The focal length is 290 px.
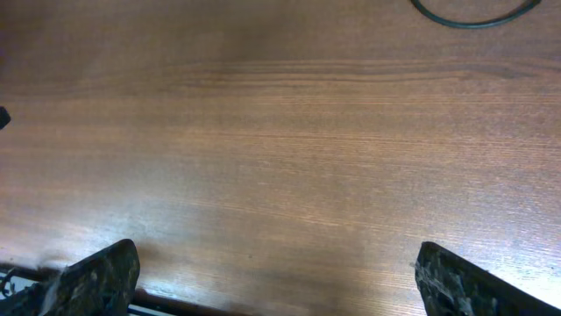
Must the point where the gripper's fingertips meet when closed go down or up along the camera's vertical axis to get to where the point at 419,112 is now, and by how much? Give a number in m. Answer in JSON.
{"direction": "up", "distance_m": 0.086}

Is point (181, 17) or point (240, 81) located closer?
point (240, 81)

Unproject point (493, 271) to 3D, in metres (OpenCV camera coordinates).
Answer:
(0.228, 0.122, 0.300)

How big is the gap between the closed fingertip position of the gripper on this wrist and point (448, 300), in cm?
5.1

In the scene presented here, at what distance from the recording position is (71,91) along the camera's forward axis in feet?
1.68

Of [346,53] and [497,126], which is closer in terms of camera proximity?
[497,126]

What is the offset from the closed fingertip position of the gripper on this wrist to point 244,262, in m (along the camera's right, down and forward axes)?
(-0.045, 0.110, 0.293)

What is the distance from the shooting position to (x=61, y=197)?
19.84 inches

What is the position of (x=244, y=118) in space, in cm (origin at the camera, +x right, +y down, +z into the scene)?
(-4.7, -5.4, 40.1)

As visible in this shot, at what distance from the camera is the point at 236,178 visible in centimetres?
40.0

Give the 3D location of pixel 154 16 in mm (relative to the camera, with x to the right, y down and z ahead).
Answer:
(-203, -230, 464)

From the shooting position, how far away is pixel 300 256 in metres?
0.36

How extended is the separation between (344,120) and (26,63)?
0.63m

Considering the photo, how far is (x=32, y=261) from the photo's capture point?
0.52 m

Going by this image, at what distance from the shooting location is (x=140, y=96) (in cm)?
46.2

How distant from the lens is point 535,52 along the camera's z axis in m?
0.30

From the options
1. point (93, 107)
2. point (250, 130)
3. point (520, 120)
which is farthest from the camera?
point (93, 107)

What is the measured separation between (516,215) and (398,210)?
11.6cm

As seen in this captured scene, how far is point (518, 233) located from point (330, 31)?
1.031 feet

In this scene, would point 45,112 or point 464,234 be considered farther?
point 45,112

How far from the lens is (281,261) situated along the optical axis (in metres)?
0.37

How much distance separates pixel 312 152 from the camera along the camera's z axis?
1.207 ft

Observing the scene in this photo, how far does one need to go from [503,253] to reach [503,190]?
0.07 metres

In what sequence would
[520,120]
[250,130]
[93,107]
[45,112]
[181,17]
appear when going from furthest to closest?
[45,112] → [93,107] → [181,17] → [250,130] → [520,120]

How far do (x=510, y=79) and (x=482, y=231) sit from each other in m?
0.17

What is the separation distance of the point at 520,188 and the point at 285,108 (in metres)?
0.28

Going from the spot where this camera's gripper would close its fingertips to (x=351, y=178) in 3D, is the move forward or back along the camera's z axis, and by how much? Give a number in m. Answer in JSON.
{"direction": "forward", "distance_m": 0.256}
